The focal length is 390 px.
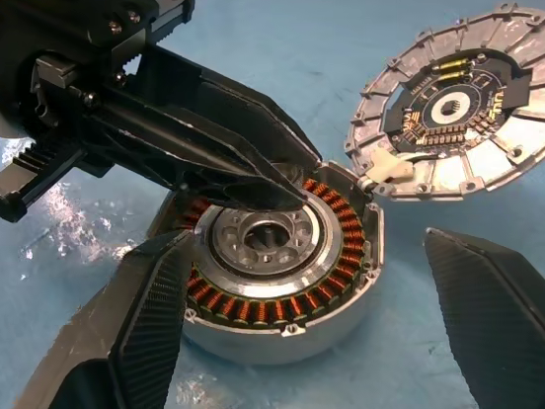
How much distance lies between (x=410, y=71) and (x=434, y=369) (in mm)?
130

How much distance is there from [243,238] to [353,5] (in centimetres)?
34.9

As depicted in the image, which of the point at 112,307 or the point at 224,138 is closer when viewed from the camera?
the point at 112,307

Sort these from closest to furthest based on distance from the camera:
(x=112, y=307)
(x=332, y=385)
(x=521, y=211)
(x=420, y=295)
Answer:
(x=112, y=307) < (x=332, y=385) < (x=420, y=295) < (x=521, y=211)

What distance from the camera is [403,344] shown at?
0.499 ft

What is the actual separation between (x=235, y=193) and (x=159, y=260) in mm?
59

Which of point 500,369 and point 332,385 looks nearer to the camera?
point 500,369

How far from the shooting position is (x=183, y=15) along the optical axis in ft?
0.54

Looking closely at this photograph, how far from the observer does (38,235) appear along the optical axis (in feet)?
0.68

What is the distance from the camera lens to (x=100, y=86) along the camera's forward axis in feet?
0.41

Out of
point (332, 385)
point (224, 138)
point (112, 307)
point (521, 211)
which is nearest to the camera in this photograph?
point (112, 307)

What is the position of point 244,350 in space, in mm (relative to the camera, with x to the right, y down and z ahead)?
(-9, 49, 132)

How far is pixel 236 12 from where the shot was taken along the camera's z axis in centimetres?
42.4

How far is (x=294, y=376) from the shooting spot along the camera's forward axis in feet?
0.48

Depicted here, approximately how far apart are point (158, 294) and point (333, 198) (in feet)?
0.37

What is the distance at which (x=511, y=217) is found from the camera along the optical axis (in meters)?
0.19

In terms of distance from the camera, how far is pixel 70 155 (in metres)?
0.13

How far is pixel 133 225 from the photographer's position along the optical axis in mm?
208

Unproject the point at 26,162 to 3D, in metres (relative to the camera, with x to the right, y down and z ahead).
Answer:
(-0.077, -0.013, 0.120)

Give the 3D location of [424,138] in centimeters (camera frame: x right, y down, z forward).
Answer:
(6.4, -2.8, 16.7)

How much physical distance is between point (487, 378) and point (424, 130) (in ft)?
0.38

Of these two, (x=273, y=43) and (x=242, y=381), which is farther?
(x=273, y=43)

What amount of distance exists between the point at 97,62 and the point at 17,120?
0.04 meters
